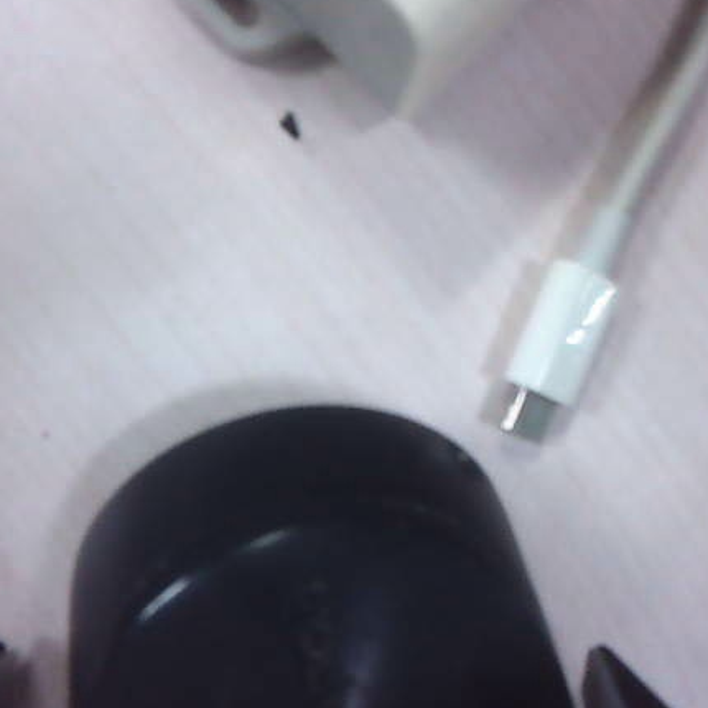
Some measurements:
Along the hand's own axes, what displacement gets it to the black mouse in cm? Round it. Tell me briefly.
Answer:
Shift 0 cm right, 2 cm up and 1 cm back.
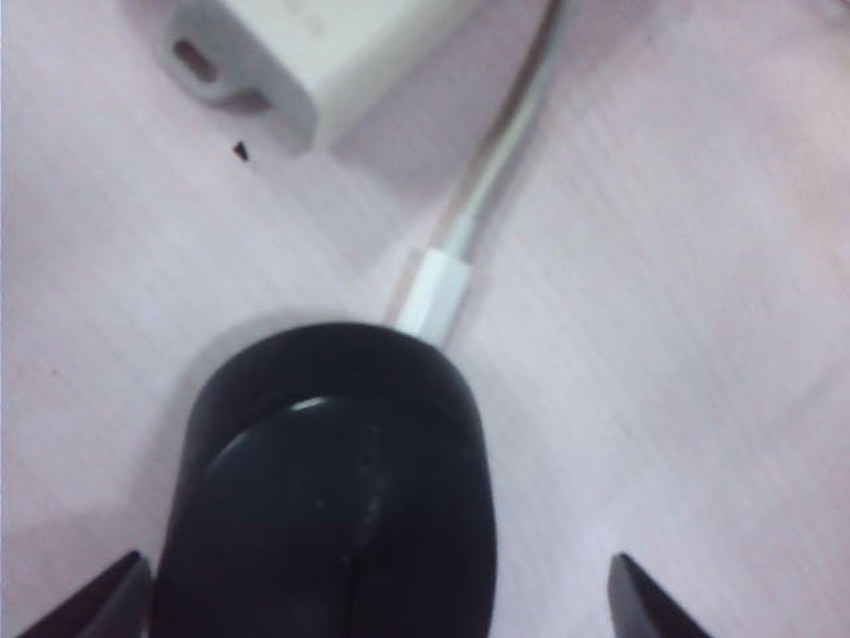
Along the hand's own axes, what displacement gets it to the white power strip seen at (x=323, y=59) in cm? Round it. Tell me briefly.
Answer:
Shift 1 cm left, 7 cm up and 4 cm forward.
